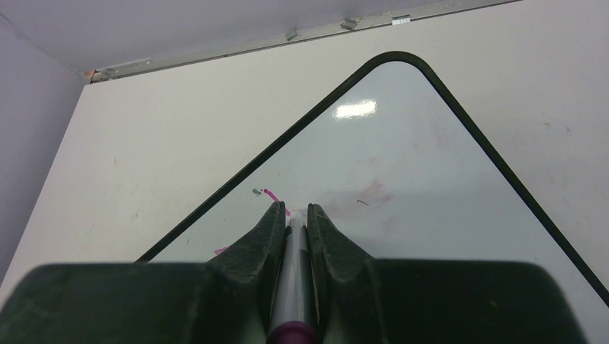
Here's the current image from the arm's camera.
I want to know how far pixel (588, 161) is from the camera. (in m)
0.279m
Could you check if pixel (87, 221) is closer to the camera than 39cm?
No
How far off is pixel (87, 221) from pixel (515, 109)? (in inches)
25.0in
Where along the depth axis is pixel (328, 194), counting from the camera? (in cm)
18.9cm
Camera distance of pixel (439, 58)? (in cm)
37.8cm
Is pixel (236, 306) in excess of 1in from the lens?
Yes
